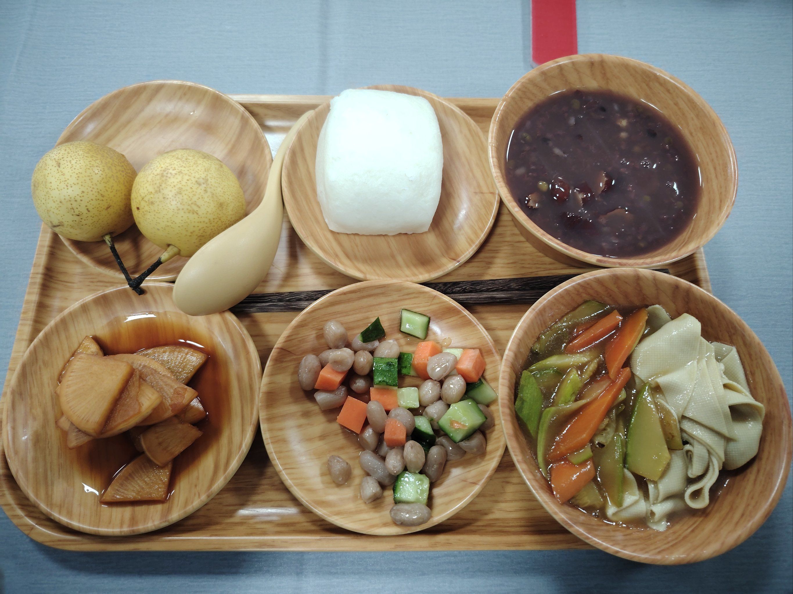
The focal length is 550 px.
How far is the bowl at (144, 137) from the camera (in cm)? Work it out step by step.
Endpoints: (58, 144), (268, 144)
Physical size: about 12.5 cm
Apparent size = 268 - 58 = 210 px
Depth = focal length * physical size / apparent size = 550 * 12.5 / 210 = 32.7 cm
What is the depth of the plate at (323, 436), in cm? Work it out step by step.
Endpoints: (382, 280), (382, 534)
Physical size: about 13.6 cm
Apparent size = 534 - 280 = 254 px
Depth = focal length * physical size / apparent size = 550 * 13.6 / 254 = 29.4 cm
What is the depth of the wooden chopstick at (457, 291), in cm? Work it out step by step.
Endpoints: (229, 308), (551, 289)
Physical size: about 19.0 cm
Apparent size = sqrt((551 - 229)^2 + (308 - 289)^2) = 323 px
Depth = focal length * physical size / apparent size = 550 * 19.0 / 323 = 32.4 cm
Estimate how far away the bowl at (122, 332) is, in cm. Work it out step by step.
Endpoints: (4, 408), (258, 408)
Physical size: about 13.4 cm
Apparent size = 258 - 4 = 254 px
Depth = focal length * physical size / apparent size = 550 * 13.4 / 254 = 29.0 cm
